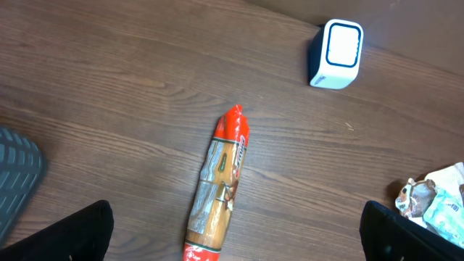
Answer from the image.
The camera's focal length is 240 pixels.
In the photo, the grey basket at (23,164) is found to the left of the gripper.
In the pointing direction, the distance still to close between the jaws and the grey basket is 20.0 cm.
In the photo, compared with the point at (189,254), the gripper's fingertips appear higher.
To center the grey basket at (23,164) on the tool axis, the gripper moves 29.3 cm to the left and 11.2 cm down.
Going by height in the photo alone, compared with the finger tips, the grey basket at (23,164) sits higher.
